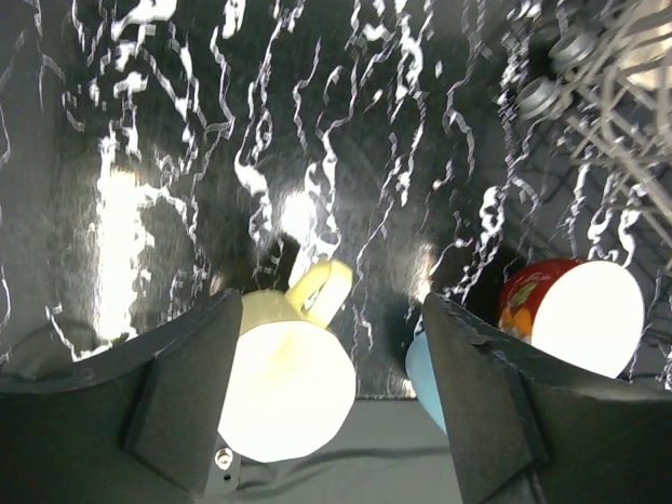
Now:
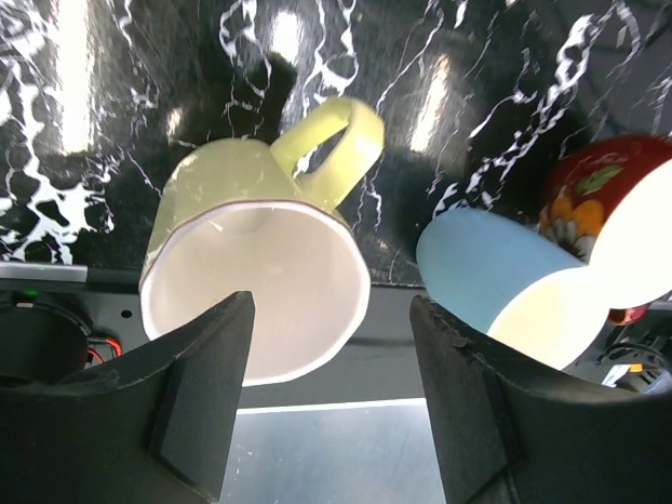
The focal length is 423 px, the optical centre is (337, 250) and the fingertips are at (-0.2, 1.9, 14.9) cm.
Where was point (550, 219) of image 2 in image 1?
[503, 327]
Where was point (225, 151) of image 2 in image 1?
[255, 298]
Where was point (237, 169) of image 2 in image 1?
[263, 308]
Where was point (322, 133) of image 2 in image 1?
[317, 282]
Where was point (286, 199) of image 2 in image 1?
[294, 319]
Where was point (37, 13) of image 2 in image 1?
[143, 228]
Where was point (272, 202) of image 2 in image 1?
[285, 321]
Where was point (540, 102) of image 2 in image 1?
[477, 244]
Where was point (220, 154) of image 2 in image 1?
[252, 299]
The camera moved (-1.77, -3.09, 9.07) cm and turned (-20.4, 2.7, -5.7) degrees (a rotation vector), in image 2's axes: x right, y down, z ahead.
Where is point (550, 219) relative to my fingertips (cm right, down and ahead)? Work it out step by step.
Same point in image 1: (503, 327)
Lens distortion: small
Corrected for the turn = (503, 327) rotated by (20.4, -2.7, 5.7) degrees = (478, 190)
Disparity in x = 478 - 550 = -72 px
Pixels from centre = 478 - 337 = 141 px
Depth = (focal length × move right - pixels from centre × move ahead) / disparity = (423 × (-1.77) - 141 × 9.07) / (-72) = (-748.71 - 1278.87) / (-72) = -2027.58 / (-72) = 28.2 cm
Right of the camera = (x - centre x) × depth / focal length = (550 - 337) × 28.2 / 423 = 14.2 cm
Down from the camera = (y - centre y) × depth / focal length = (219 - 250) × 28.2 / 423 = -2.1 cm
Offset = (right, down, depth) - fingertips = (14.2, -2.1, 28.2) - (-0.2, 1.9, 14.9) = (14.4, -4.0, 13.3) cm
Between the fingers? no
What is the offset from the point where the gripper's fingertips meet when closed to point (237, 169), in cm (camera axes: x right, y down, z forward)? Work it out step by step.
Same point in image 1: (263, 308)
Lens distortion: small
Corrected for the turn = (263, 308) rotated by (20.4, -2.7, 5.7) degrees = (243, 147)
Disparity in y = 147 - 169 = -22 px
Pixels from centre = 147 - 250 = -103 px
Depth = (focal length × move down - pixels from centre × move ahead) / disparity = (423 × (-3.09) - (-103) × 9.07) / (-22) = (-1307.07 - (-934.21)) / (-22) = -372.86 / (-22) = 16.9 cm
Right of the camera = (x - centre x) × depth / focal length = (237 - 337) × 16.9 / 423 = -4.0 cm
Down from the camera = (y - centre y) × depth / focal length = (169 - 250) × 16.9 / 423 = -3.2 cm
Offset = (right, down, depth) - fingertips = (-4.0, -3.2, 16.9) - (-0.2, 1.9, 14.9) = (-3.8, -5.1, 2.0) cm
Between the fingers? no
